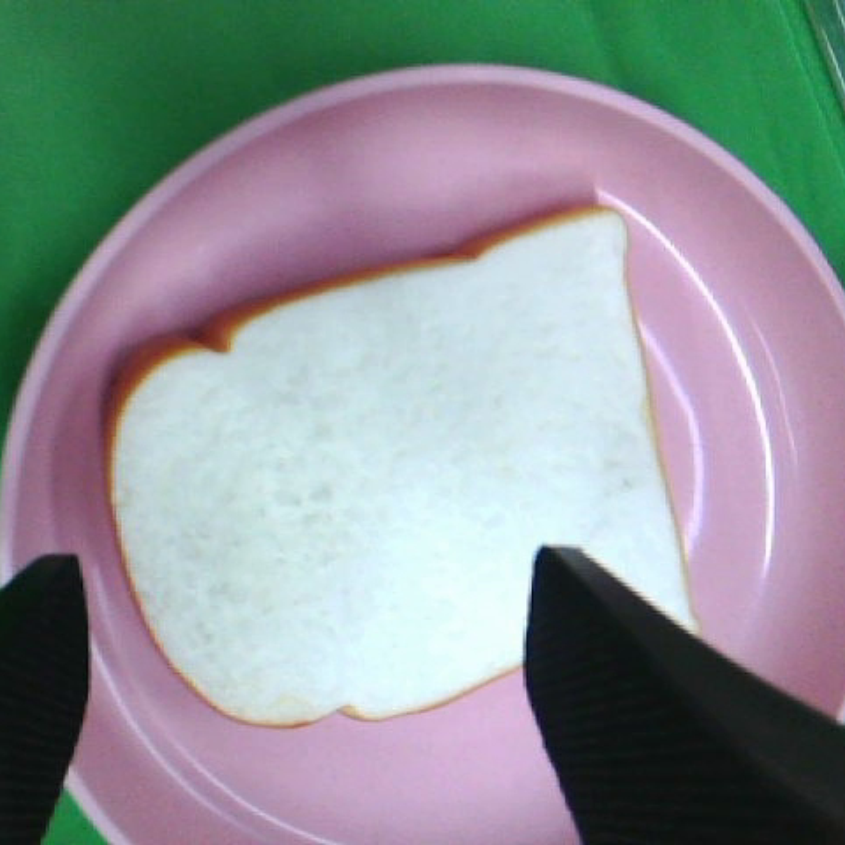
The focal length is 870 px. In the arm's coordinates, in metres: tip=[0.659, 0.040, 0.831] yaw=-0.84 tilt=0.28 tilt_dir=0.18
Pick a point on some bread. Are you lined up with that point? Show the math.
Bread: pixel (349, 462)
Going straight down, the gripper lands at: (248, 482)
Error right in the image ~ 0.022 m
Error up in the image ~ 0.004 m
Image right, in the arm's axes = (cos(yaw), sin(yaw)) = (cos(-0.84), sin(-0.84)) = (0.667, -0.745)
Image up, in the arm's axes = (-sin(yaw), cos(yaw)) = (0.745, 0.667)
Move = error right * image right + error up * image up = 0.022 * (0.667, -0.745) + 0.004 * (0.745, 0.667) = (0.018, -0.014) m
Goal = tip + move = (0.659, 0.040) + (0.018, -0.014) = (0.677, 0.026) m
Distance to move = sqrt(0.018**2 + (-0.014)**2) = 0.023 m
Lined up (within 0.02 m)? 0.023 >= 0.02, so no
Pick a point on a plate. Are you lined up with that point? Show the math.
Plate: pixel (396, 166)
Going straight down, the gripper lands at: (248, 482)
Error right in the image ~ 0.034 m
Error up in the image ~ 0.071 m
Image right, in the arm's axes = (cos(yaw), sin(yaw)) = (cos(-0.84), sin(-0.84)) = (0.667, -0.745)
Image up, in the arm's axes = (-sin(yaw), cos(yaw)) = (0.745, 0.667)
Move = error right * image right + error up * image up = 0.034 * (0.667, -0.745) + 0.071 * (0.745, 0.667) = (0.076, 0.022) m
Goal = tip + move = (0.659, 0.040) + (0.076, 0.022) = (0.735, 0.062) m
Distance to move = sqrt(0.076**2 + 0.022**2) = 0.079 m
Lined up (within 0.02 m)? 0.079 >= 0.02, so no
